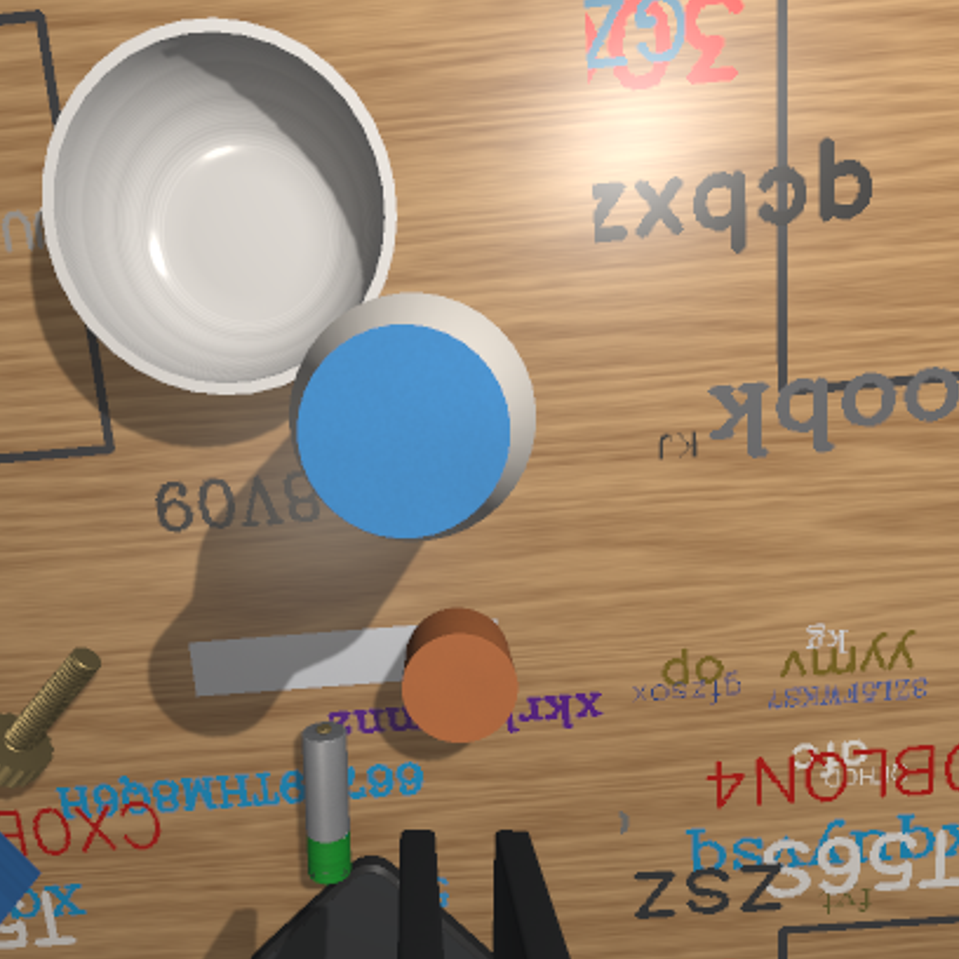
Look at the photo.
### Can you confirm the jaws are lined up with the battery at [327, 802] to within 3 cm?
No

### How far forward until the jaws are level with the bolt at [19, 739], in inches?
4.2

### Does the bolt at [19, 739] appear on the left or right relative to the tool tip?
left

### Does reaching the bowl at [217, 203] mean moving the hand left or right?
left

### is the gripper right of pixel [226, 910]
Yes

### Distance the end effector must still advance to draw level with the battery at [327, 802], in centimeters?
10.8

